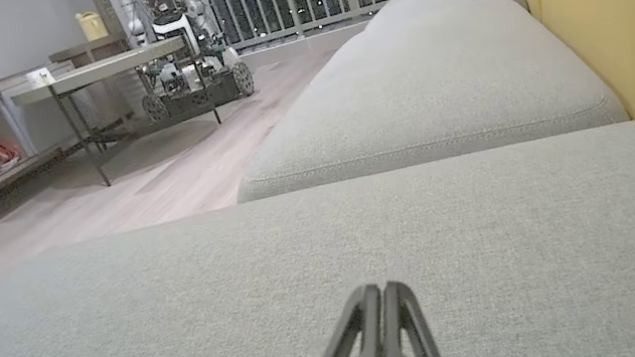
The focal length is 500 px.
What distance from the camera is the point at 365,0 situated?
409.3 centimetres

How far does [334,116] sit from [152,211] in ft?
4.04

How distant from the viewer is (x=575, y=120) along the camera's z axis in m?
0.61

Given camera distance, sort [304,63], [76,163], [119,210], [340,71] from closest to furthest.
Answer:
[340,71] < [119,210] < [76,163] < [304,63]

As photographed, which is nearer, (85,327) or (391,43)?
(85,327)

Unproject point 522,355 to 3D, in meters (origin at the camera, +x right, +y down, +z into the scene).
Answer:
(0.097, 0.084, 0.218)

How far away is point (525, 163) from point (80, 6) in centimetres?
378.2

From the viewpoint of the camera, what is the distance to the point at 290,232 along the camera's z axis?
16.45 inches

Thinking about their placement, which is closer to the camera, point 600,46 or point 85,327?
point 85,327

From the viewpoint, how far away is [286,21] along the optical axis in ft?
14.21

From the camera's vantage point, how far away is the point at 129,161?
2660 millimetres

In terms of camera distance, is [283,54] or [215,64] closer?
[215,64]

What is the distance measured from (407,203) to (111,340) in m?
0.24

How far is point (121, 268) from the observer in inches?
18.87

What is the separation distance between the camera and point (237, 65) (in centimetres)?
340.5

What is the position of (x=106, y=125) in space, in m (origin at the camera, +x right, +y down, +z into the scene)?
(-1.385, -0.335, 3.543)

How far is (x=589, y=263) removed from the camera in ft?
0.85

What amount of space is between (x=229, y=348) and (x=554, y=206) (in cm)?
23.1

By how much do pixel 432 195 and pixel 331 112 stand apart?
0.44 metres

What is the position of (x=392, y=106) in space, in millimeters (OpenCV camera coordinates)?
(112, -105, 748)

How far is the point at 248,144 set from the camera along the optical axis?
2293 mm

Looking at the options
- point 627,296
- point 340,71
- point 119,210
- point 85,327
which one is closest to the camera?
point 627,296

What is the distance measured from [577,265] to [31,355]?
388mm
